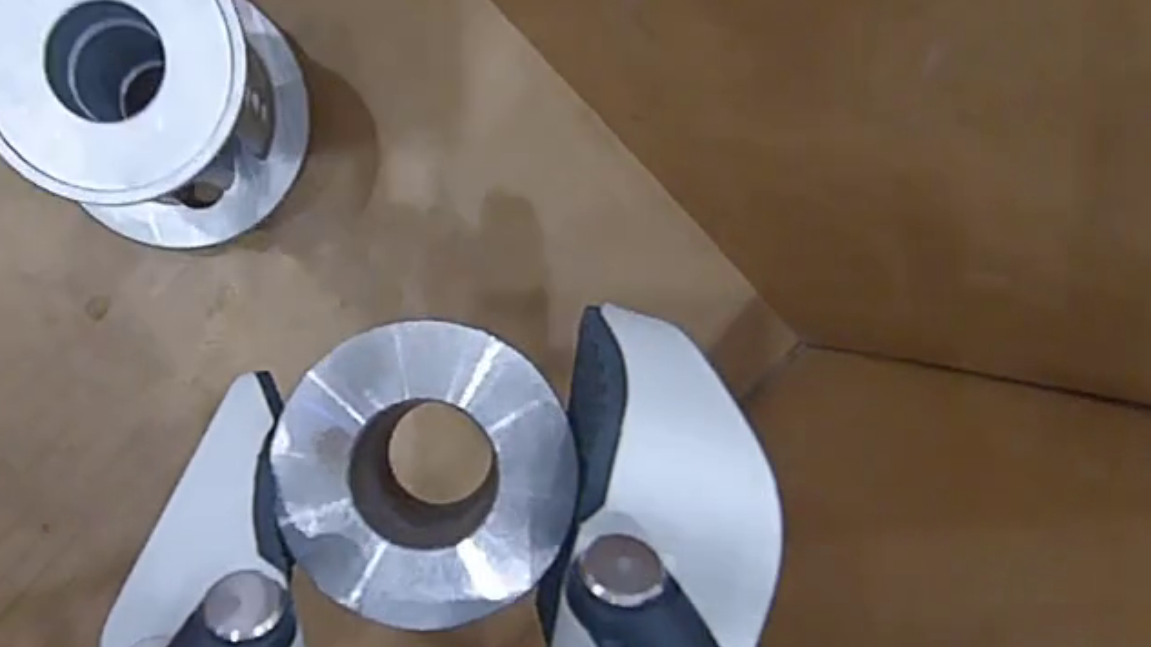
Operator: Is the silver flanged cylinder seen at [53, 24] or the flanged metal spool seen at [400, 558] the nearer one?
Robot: the flanged metal spool
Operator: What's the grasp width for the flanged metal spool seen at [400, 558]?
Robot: ~1.4 in
